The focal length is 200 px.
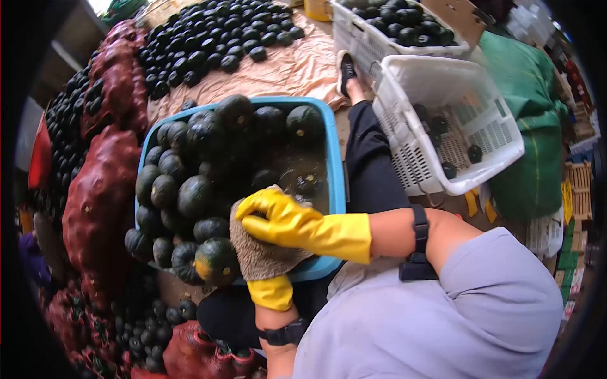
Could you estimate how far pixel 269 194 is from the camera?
0.313 m

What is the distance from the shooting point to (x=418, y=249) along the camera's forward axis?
0.265m

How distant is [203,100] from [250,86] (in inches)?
10.28

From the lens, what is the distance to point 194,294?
2.049 feet

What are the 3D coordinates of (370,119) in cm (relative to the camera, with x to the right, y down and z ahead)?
(21.8, -23.9, 64.5)

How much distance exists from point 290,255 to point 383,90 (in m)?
0.554

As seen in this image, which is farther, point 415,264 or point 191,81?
point 191,81

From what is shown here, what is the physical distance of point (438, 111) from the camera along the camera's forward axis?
81.4 centimetres

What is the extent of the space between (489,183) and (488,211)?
0.507ft

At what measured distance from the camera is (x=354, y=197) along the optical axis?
0.539 metres

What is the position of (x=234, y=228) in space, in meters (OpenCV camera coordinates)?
(-0.140, 0.078, 0.339)

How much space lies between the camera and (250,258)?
1.069 feet

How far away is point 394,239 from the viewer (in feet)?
0.869

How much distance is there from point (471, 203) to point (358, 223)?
2.805 feet

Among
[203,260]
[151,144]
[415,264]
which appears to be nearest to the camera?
[415,264]

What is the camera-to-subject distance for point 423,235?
0.848ft

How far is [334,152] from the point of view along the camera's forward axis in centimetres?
44.9

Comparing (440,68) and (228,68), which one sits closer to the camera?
(440,68)

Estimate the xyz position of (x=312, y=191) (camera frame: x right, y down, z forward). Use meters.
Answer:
(0.007, 0.014, 0.517)

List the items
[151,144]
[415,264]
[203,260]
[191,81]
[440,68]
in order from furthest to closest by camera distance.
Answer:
[191,81] > [440,68] > [151,144] > [203,260] > [415,264]

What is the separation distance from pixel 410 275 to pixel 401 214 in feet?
0.331

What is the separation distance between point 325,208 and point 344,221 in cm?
22.3

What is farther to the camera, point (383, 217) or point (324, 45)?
point (324, 45)
